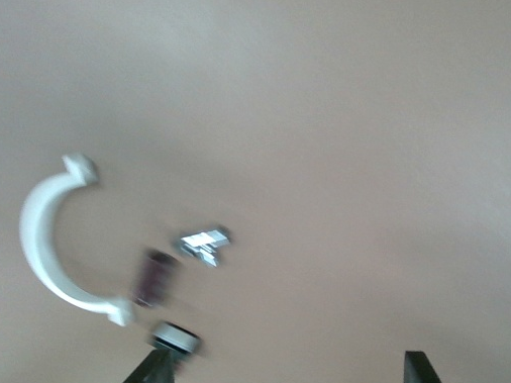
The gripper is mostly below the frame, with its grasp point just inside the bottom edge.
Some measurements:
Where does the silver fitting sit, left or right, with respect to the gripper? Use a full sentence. To grasp the silver fitting, the jaws have to slide left.
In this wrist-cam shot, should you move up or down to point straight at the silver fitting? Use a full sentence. For pointing at the silver fitting, the required shift in the wrist image is up.
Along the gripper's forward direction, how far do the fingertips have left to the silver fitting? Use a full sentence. The along-axis distance from the fingertips to the silver fitting works out to 0.273 m.
